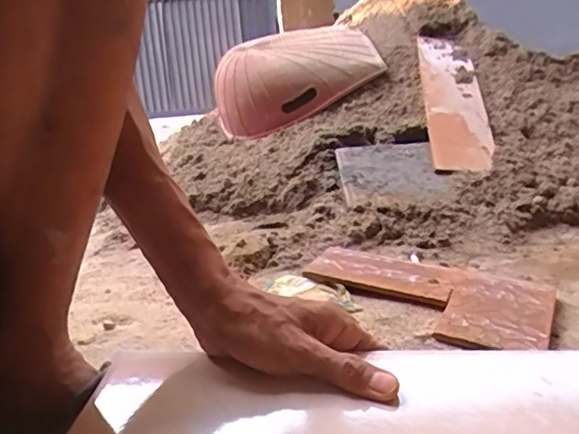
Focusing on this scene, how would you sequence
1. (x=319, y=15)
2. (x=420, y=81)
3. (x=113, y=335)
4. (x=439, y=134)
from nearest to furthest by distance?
(x=113, y=335)
(x=439, y=134)
(x=420, y=81)
(x=319, y=15)

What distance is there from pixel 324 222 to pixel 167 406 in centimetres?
54.2

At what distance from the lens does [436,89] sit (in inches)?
44.08

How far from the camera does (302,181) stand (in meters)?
1.003

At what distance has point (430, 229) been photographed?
2.773 ft

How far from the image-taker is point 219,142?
1.298 metres

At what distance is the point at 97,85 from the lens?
0.957 feet

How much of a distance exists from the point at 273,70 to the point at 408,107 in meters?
0.309

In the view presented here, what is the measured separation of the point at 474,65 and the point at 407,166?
352mm

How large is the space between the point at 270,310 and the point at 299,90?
34.12 inches

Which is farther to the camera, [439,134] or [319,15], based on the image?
[319,15]

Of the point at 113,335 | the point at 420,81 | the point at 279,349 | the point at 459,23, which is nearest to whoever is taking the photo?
the point at 279,349

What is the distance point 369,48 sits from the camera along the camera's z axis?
127.7cm

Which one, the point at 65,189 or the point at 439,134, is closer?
the point at 65,189

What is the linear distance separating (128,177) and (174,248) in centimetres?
6.7

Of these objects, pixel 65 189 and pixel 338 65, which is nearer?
pixel 65 189

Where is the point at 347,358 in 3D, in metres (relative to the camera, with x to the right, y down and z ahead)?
(0.039, 0.095, 0.374)

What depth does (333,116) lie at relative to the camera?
45.50 inches

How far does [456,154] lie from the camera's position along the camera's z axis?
98.7 centimetres

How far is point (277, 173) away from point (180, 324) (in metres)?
0.462

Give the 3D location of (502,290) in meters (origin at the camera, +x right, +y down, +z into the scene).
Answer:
(0.253, 0.087, 0.664)

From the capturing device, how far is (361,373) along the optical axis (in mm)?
368

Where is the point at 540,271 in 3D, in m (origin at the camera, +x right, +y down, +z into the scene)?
(0.336, 0.073, 0.748)
